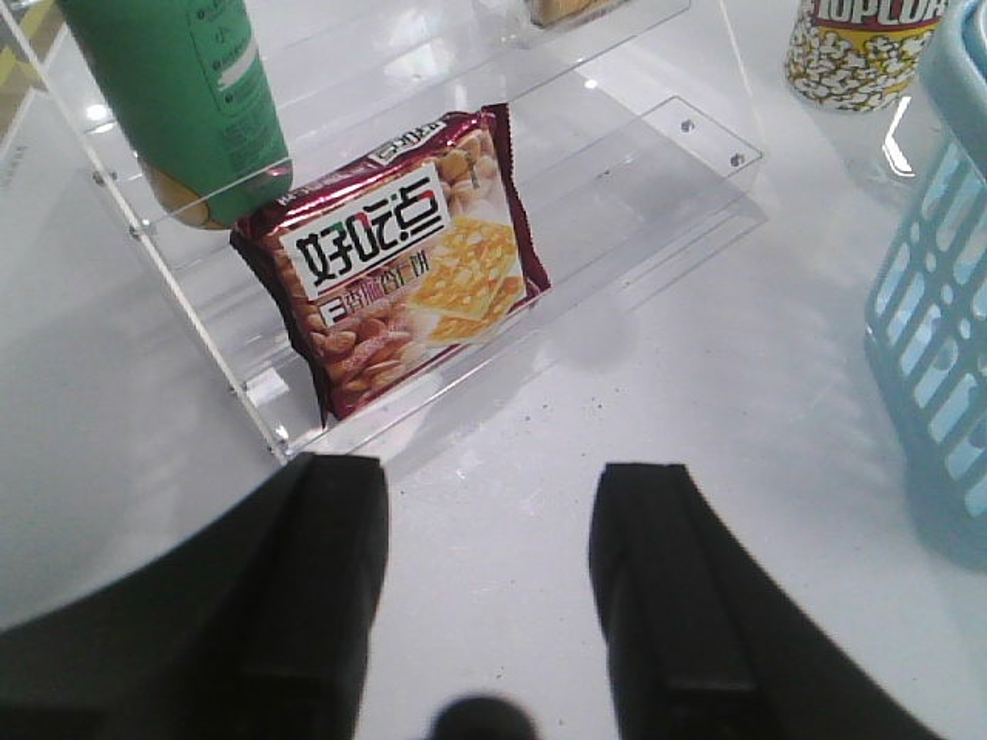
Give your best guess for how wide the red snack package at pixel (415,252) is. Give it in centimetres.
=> 13.5
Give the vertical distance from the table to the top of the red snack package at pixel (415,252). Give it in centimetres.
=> 12.7
